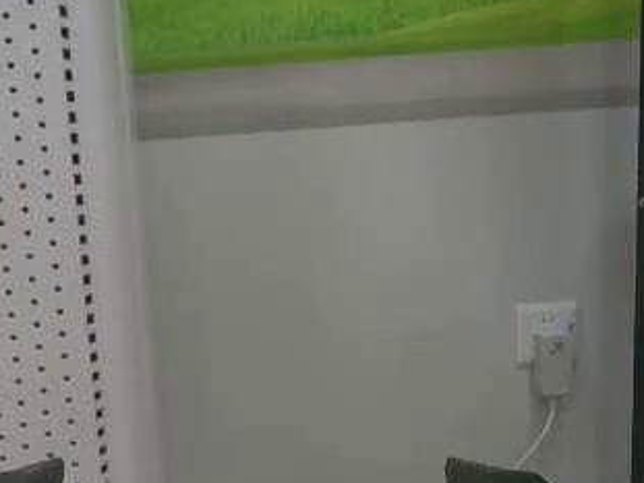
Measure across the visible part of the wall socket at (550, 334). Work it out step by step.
Physical span ≈ 7.6 cm
Opposite edges: (518, 334), (576, 334)
Apparent span = 576 - 518 = 58 px
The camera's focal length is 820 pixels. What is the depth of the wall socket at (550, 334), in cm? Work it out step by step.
Distance = focal length × physical span / apparent span = 820 × 7.6 / 58 = 107.4 cm
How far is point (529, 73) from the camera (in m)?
1.057
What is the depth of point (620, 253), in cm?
110.1
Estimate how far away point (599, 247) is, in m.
1.099
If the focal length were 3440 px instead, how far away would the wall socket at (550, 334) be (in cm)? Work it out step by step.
Distance = focal length × physical span / apparent span = 3440 × 7.6 / 58 = 450.8 cm
